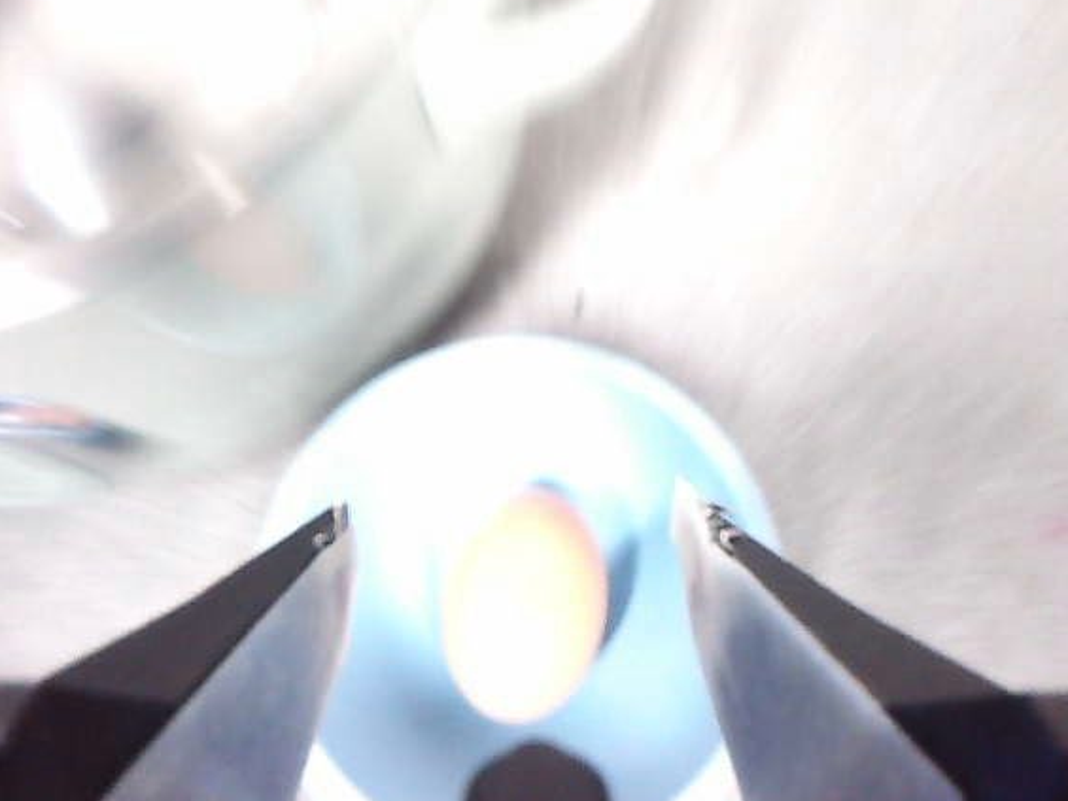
[request] What's the minimum gripper opening that fits around the egg located at [528, 605] (inches)?
[reply] Roughly 1.7 in.
[request] Say how far the plate located at [377, 458] is from the egg located at [528, 605]. (Unit: inches)
[reply] Roughly 2.1 in.
[request] So how far away from us is the egg located at [528, 605] in this picture (inches)?
[reply] Roughly 8.4 in.
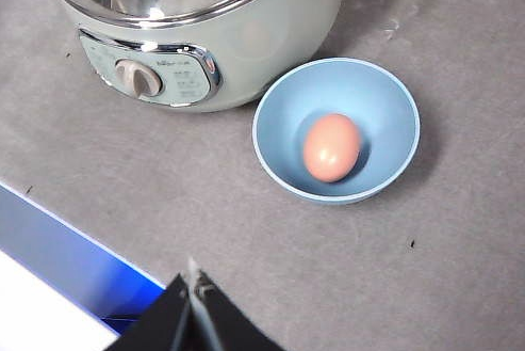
[request] What's the minimum gripper opening that fits around the plate located at [386, 109] (inches)?
[reply] Roughly 4.7 in.
[request] Say how far the egg located at [331, 147] is from the plate located at [386, 109]. (Unit: inches)
[reply] Roughly 2.2 in.
[request] So how far away from us is the egg located at [331, 147] in this picture (inches)?
[reply] Roughly 14.7 in.
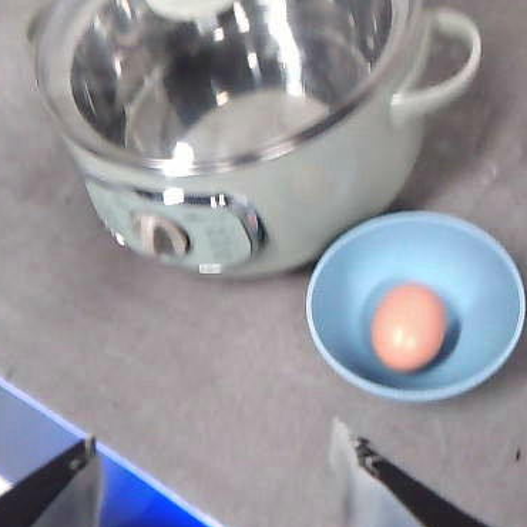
[request] Say how far the egg located at [410, 324] is from the plate located at [473, 258]. (Unit: inches)
[reply] Roughly 2.2 in.
[request] So how far away from us is the egg located at [410, 324] in this picture (inches)?
[reply] Roughly 15.0 in.
